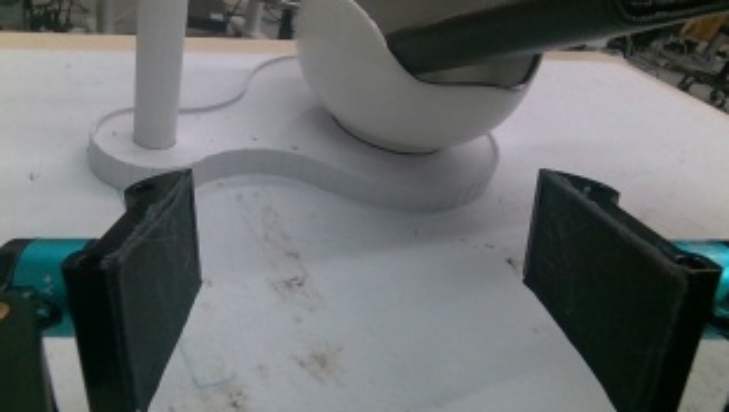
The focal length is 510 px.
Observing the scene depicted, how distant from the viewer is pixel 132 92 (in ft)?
0.960

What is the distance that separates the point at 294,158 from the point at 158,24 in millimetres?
93

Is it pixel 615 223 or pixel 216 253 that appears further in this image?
pixel 216 253

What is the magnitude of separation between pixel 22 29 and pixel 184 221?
5.179 feet

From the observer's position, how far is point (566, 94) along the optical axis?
519mm

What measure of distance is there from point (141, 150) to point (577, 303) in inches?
7.87

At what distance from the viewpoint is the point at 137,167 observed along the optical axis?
0.719 ft

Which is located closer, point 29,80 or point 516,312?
point 516,312

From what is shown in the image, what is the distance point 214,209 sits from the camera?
9.14 inches

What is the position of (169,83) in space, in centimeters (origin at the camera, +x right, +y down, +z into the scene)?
(-8.7, -5.5, 21.9)

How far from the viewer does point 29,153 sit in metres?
0.224

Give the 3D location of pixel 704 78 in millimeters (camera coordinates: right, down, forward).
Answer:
(2117, -802, 3357)

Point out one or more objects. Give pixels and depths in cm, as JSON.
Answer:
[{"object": "bowl", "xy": [350, 71], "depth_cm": 25.2}, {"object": "case", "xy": [575, 5], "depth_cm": 18.2}]

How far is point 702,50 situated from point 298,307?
4479 mm

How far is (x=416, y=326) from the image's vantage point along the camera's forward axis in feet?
0.697

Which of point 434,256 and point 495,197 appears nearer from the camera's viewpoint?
point 434,256

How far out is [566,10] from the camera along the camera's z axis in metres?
0.185

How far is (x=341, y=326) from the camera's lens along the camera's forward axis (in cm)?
20.0
